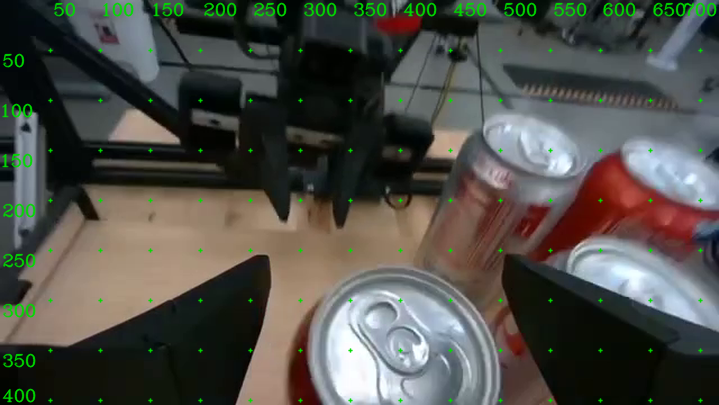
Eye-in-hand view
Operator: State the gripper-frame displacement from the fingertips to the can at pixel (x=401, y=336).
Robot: Right 0.006 m, then down 0.037 m, then forward 0.012 m.
